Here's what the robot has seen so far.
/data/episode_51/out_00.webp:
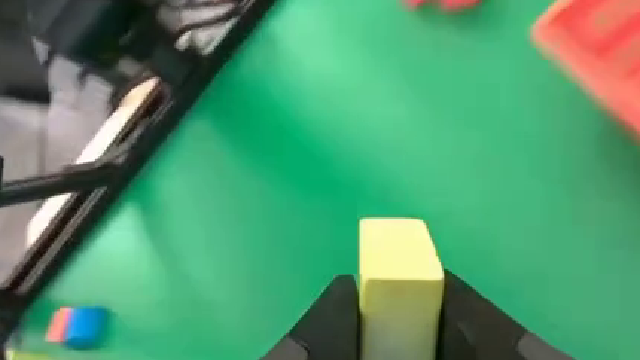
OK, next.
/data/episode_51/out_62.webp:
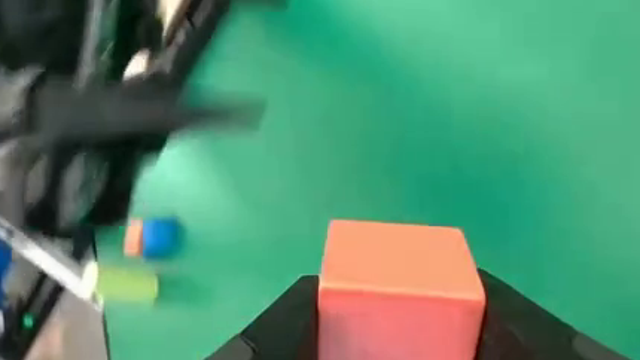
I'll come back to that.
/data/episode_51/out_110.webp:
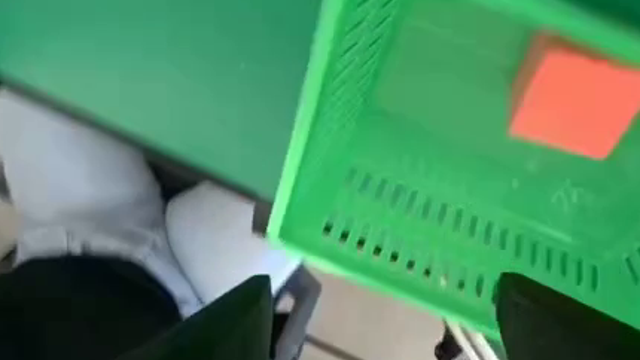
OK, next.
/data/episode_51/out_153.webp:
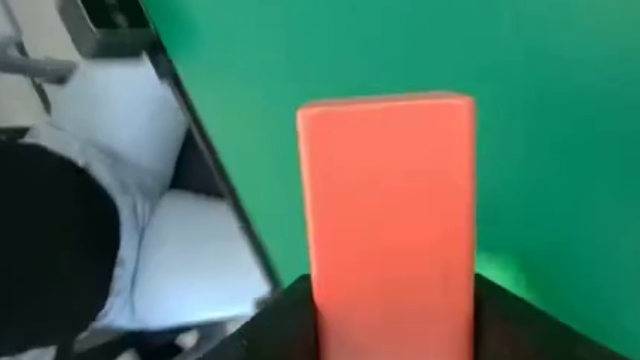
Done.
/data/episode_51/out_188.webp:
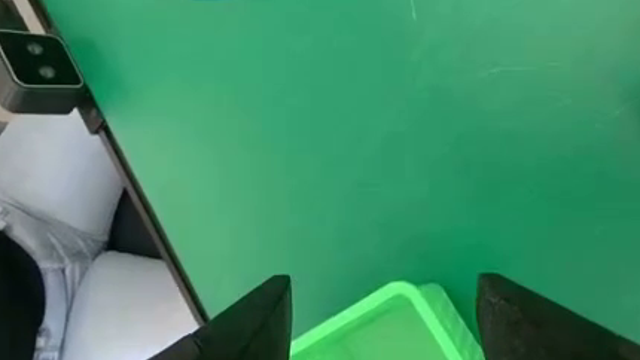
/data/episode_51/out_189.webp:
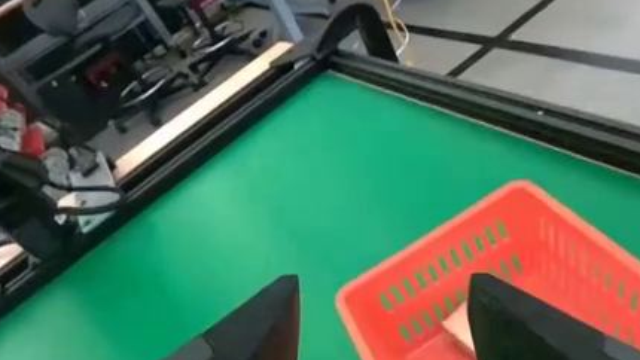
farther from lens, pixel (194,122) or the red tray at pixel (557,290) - pixel (194,122)
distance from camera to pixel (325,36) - 542mm
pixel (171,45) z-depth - 3627mm
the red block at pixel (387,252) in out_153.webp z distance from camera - 85mm
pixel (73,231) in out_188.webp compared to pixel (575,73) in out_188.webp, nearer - pixel (575,73) in out_188.webp
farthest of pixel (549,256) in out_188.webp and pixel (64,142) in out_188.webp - pixel (64,142) in out_188.webp
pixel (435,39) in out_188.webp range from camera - 211mm
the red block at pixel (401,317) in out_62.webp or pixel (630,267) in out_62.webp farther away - pixel (630,267) in out_62.webp
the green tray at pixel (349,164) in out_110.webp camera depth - 197mm
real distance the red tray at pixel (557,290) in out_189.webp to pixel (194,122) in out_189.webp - 453mm
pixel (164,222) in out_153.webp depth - 742mm
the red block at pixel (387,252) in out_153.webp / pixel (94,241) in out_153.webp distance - 693mm
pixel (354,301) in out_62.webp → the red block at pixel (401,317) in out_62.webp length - 9mm
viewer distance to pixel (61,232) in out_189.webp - 493mm
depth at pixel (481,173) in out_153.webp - 215mm
